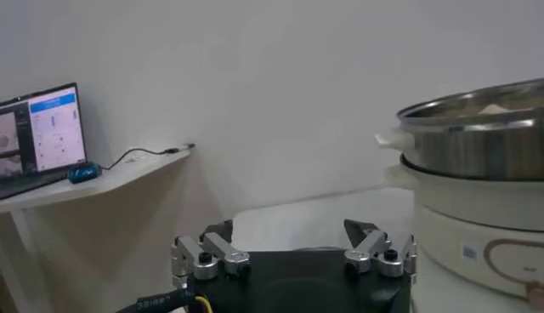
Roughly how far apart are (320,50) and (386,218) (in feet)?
1.411

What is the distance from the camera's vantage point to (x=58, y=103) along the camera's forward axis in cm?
81.1

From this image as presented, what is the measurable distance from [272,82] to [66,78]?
0.625 meters

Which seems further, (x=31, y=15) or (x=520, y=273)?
(x=31, y=15)

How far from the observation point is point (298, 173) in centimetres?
77.2

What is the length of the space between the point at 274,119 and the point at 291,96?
75mm

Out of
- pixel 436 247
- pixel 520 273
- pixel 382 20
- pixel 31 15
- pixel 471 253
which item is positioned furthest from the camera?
pixel 31 15

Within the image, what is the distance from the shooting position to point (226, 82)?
0.755m

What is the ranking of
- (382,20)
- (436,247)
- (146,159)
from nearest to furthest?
1. (436,247)
2. (382,20)
3. (146,159)

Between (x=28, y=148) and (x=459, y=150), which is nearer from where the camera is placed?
(x=459, y=150)

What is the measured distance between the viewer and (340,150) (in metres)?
0.743

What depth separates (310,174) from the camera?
0.767 meters

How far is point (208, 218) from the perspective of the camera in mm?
840

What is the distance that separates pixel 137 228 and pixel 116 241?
0.326ft

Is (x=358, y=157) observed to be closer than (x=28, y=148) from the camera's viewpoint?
Yes

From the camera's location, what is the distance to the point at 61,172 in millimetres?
777

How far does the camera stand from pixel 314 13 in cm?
68.7

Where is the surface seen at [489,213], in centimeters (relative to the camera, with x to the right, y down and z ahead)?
(23.8, 6.1, 30.7)

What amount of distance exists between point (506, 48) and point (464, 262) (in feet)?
1.857

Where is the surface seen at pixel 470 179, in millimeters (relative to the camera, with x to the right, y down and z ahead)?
(216, 23, 306)

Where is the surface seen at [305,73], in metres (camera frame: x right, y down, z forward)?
(0.080, -0.220, 0.719)

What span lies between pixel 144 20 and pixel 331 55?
0.513 m

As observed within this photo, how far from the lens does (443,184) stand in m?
0.341
